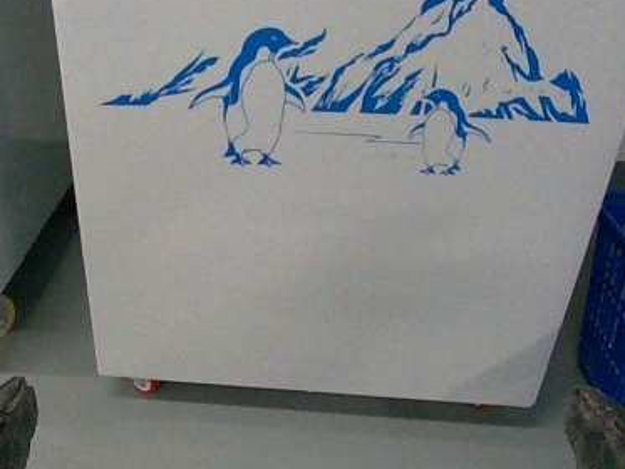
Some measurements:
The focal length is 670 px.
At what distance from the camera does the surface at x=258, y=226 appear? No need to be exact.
648 millimeters
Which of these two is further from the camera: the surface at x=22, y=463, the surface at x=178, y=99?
the surface at x=178, y=99
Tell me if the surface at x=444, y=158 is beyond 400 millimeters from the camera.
yes
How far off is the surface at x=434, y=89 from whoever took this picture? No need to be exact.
587 millimeters
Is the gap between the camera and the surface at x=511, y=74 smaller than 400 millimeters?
no
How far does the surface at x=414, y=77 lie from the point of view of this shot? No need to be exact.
583 millimeters
